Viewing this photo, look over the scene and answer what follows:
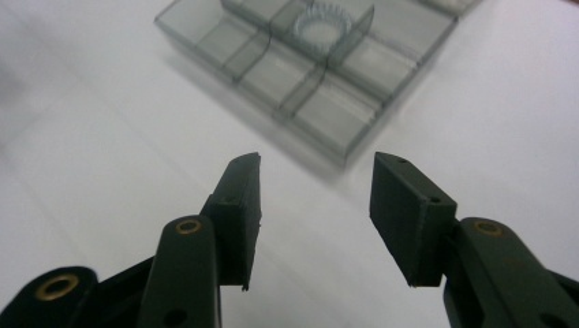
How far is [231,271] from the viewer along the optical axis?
2.99 inches

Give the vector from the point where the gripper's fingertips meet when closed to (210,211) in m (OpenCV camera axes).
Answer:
(-0.028, 0.005, -0.040)

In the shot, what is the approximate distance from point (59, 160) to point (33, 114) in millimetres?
61

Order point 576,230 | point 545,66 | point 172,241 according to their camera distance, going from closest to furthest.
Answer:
point 172,241
point 576,230
point 545,66

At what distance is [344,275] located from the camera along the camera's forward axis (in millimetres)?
190

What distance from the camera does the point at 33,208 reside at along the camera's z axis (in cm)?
23.2

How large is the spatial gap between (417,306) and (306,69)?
18.8 cm

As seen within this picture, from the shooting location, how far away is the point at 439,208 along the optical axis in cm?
7.0

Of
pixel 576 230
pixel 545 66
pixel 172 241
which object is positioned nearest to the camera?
pixel 172 241

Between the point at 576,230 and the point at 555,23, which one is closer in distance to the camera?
the point at 576,230

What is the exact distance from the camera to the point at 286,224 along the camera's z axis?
205 millimetres

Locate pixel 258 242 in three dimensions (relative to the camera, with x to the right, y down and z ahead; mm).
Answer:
(-21, 54, 203)

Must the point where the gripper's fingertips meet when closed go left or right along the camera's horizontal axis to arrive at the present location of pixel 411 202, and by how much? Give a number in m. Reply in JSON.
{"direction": "right", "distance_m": 0.023}

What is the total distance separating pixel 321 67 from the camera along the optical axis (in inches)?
9.56

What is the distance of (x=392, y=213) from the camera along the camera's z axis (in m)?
0.087

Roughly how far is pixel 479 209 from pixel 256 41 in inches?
8.54

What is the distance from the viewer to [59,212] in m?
0.229

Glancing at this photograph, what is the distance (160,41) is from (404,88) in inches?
8.75

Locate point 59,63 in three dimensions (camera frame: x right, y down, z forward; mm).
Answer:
(-220, -96, 282)

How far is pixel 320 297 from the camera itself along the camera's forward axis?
18.7 centimetres

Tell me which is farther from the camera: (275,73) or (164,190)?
(275,73)

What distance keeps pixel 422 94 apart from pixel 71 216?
285 mm

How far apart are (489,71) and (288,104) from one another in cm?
15.7

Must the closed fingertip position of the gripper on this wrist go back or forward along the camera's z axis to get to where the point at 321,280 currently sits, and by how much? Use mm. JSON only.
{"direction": "forward", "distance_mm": 78}

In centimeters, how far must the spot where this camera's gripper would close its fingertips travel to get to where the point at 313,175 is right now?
10.2

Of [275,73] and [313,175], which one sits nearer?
[313,175]

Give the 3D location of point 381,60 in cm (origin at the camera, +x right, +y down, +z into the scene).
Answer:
(7.5, -8.3, 23.9)
